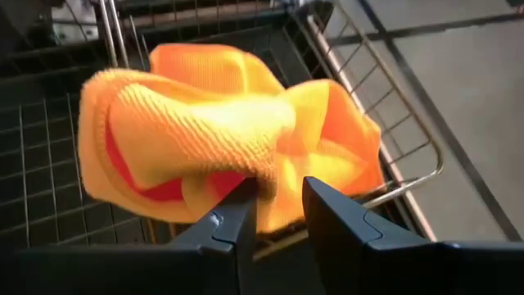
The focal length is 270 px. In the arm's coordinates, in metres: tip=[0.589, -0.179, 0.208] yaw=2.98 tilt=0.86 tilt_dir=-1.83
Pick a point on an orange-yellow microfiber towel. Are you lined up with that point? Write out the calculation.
Orange-yellow microfiber towel: pixel (195, 125)
Spot straight below the gripper: (249, 252)
Offset right in the picture ≈ -0.037 m
Offset up in the picture ≈ 0.020 m
Picture right, in the arm's axes = (cos(yaw), sin(yaw)) = (cos(2.98), sin(2.98)) = (-0.987, 0.161)
Picture up, in the arm's axes = (-sin(yaw), cos(yaw)) = (-0.161, -0.987)
Move = offset right × picture right + offset up × picture up = -0.037 × (-0.987, 0.161) + 0.020 × (-0.161, -0.987) = (0.033, -0.026) m
Target = tip + move = (0.589, -0.179) + (0.033, -0.026) = (0.622, -0.205) m
Length of the move = √(0.033² + (-0.026)²) = 0.042 m
Lined up (within 0.02 m)? 0.042 ≥ 0.02, so no
